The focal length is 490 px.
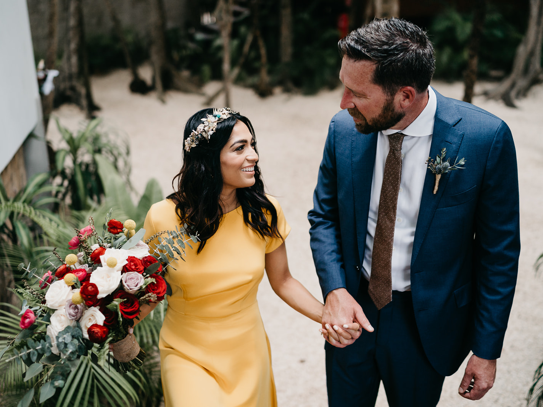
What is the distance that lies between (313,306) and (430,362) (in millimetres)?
501

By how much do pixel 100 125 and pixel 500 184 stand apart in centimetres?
785

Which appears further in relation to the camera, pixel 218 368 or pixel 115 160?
pixel 115 160

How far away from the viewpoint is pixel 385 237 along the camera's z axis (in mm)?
1785

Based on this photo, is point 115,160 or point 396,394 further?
point 115,160

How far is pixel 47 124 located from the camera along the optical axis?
5.61 metres

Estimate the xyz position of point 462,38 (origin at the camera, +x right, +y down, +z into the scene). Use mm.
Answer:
(4356, -3767, 11178)

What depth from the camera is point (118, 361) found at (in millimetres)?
1734

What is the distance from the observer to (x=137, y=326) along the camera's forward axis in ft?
9.60

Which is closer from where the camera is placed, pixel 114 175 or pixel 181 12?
pixel 114 175

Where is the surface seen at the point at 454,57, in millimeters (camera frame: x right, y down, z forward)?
(4144, -3307, 11118)

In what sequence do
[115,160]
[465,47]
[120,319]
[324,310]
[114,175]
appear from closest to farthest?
[120,319] < [324,310] < [114,175] < [115,160] < [465,47]

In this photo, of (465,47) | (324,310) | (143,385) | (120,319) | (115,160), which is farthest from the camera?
(465,47)

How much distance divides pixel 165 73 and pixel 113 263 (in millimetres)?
10016

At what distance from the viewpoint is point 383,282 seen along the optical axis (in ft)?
5.97

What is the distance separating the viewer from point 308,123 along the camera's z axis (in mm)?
9130

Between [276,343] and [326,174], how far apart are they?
6.92 ft

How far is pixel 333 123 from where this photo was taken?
1.96 m

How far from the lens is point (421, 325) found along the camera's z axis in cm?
183

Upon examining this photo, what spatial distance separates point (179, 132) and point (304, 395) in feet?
20.7

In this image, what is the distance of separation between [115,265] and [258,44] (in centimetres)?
1082

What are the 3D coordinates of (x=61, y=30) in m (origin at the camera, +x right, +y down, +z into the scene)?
(-5.14, -4.23, 11.72)

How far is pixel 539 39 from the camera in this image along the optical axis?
925 cm
